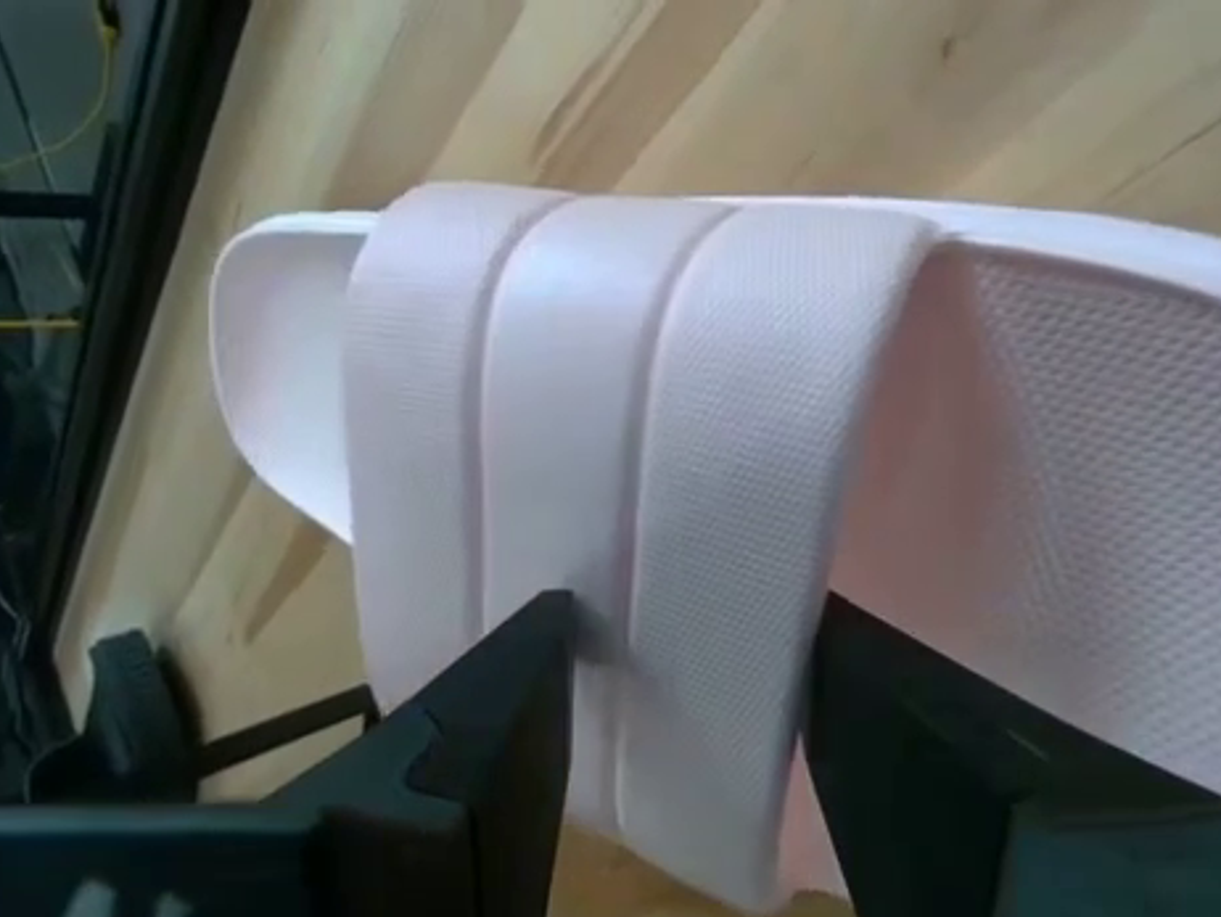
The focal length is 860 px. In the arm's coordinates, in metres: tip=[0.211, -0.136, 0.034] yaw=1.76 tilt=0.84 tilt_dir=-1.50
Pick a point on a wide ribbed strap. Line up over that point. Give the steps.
Wide ribbed strap: pixel (614, 344)
Going straight down, the gripper lands at: (693, 623)
Offset right in the picture ≈ -0.005 m
Offset up in the picture ≈ 0.036 m
Picture right, in the arm's axes = (cos(yaw), sin(yaw)) = (cos(1.76), sin(1.76)) = (-0.188, 0.982)
Picture up, in the arm's axes = (-sin(yaw), cos(yaw)) = (-0.982, -0.188)
Move = offset right × picture right + offset up × picture up = -0.005 × (-0.188, 0.982) + 0.036 × (-0.982, -0.188) = (-0.034, -0.012) m
New position = tip + move = (0.211, -0.136) + (-0.034, -0.012) = (0.177, -0.148) m
Length of the move = √((-0.034)² + (-0.012)²) = 0.036 m
Lined up already (within 0.02 m)? 0.036 ≥ 0.02, so no
